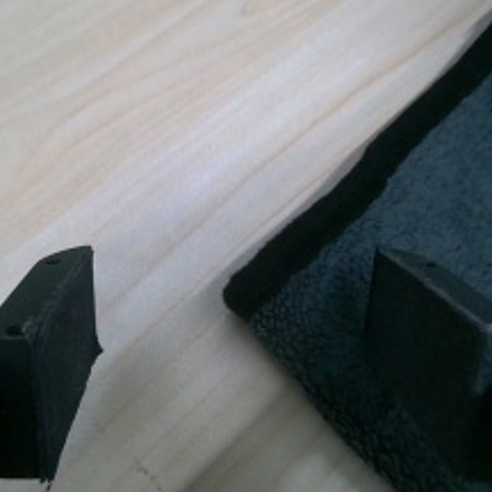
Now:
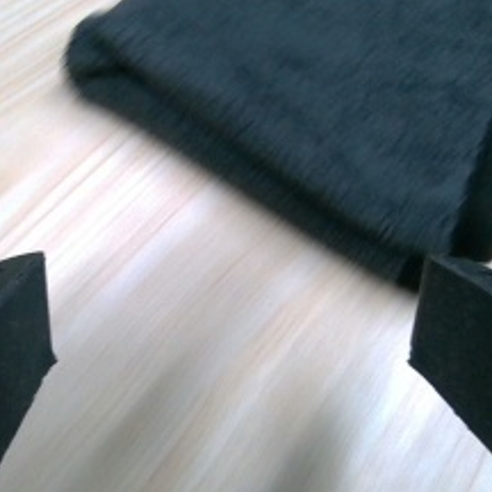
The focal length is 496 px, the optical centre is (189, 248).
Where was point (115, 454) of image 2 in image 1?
out of view
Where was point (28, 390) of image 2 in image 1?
on the gripper
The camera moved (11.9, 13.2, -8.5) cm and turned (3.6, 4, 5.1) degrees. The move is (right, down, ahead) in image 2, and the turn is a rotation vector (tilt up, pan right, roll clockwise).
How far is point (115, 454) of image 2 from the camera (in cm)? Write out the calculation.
In image 1: out of view, so can't triangulate
Depth by eye ≈ 12.2 cm
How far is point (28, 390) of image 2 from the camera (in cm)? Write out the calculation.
In image 1: it moves with the camera, so can't triangulate
Depth by eye ≈ 8.7 cm
